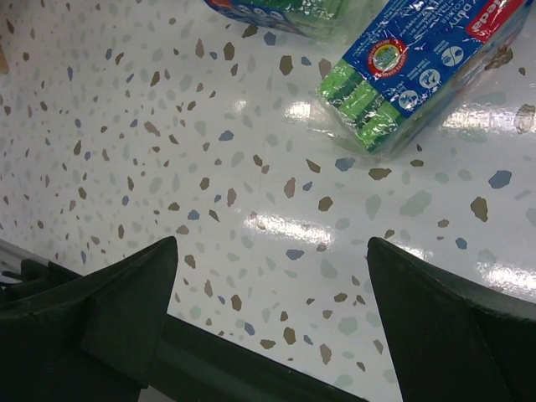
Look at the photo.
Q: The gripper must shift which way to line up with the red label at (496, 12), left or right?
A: right
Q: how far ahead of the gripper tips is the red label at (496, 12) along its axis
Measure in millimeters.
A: 116 mm
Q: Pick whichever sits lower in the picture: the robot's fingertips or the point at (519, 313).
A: the point at (519, 313)
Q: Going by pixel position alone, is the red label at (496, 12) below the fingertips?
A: no
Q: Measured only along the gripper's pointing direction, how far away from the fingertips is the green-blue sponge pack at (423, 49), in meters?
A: 0.119 m
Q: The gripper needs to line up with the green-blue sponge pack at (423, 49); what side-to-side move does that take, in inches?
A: 3.6 in to the right
